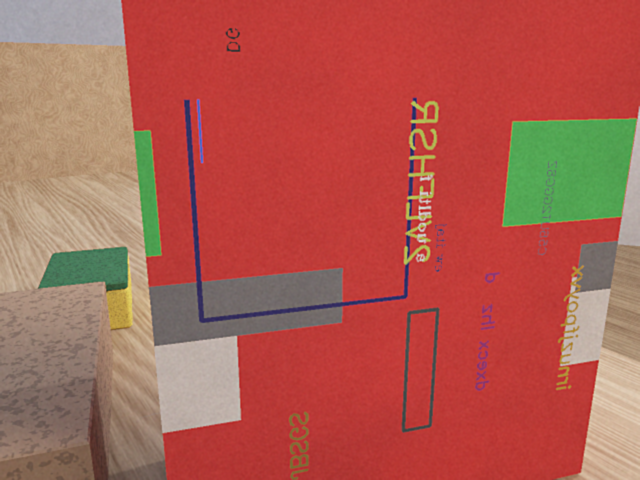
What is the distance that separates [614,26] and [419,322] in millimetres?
120

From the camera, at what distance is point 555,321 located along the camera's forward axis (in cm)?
21.1

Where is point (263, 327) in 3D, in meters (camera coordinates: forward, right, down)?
(0.177, -0.018, 0.028)

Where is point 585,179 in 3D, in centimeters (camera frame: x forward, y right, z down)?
(19.7, 9.6, -2.2)

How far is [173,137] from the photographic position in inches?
6.03

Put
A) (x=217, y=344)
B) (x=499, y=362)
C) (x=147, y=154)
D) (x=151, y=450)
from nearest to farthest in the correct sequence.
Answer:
(x=147, y=154)
(x=217, y=344)
(x=499, y=362)
(x=151, y=450)

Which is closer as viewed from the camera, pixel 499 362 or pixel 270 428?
pixel 270 428

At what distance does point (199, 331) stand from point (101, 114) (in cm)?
92.8

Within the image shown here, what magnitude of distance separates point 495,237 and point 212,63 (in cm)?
11.2

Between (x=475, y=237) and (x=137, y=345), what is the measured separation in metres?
0.249

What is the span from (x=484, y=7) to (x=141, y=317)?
0.319 meters

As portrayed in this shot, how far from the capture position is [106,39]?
13.042 feet

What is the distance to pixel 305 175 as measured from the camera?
0.547 feet

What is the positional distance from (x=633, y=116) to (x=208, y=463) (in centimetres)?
19.2

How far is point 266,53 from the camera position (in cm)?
15.4

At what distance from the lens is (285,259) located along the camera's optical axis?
6.79 inches

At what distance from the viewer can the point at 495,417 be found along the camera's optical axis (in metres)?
0.216

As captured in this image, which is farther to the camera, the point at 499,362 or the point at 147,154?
the point at 499,362

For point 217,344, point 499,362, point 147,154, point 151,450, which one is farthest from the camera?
point 151,450

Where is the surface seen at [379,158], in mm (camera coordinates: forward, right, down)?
(172, 19, -26)

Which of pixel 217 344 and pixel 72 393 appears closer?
pixel 217 344

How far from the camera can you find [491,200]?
0.188m

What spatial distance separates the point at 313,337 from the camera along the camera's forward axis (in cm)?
18.3
